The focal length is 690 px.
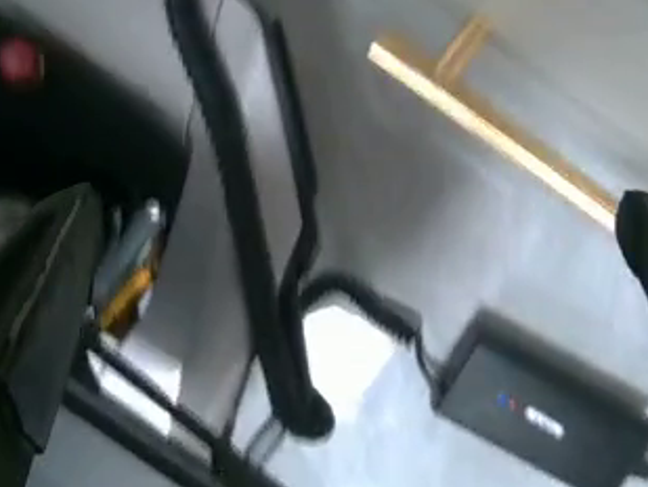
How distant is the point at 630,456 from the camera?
73.8 cm

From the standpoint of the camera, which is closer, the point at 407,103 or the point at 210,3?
the point at 210,3

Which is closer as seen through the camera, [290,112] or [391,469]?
[290,112]

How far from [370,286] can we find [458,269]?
0.325 ft

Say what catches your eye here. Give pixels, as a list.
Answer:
- gold handle [527,154]

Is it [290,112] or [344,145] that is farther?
[344,145]

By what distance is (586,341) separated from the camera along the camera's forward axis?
0.756m

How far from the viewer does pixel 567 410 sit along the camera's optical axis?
0.736 metres

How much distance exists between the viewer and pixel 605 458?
743 millimetres

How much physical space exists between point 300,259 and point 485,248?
29.8 centimetres

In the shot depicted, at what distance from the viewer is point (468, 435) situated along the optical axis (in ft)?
2.635

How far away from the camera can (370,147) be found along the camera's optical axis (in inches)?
28.61

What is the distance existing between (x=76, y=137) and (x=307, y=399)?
0.261 metres

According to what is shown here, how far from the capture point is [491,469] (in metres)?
0.808

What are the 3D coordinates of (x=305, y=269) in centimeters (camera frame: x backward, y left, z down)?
(-52.1, 1.5, 1.9)

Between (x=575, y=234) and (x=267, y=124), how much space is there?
15.11 inches

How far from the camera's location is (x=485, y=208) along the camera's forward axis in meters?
0.725

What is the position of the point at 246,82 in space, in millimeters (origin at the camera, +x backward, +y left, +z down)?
(-476, 54, -112)
